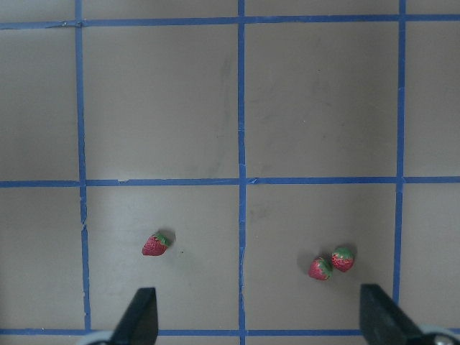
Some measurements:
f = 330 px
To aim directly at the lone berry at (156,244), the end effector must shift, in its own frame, down.
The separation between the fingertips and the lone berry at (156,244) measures 13.8 in.
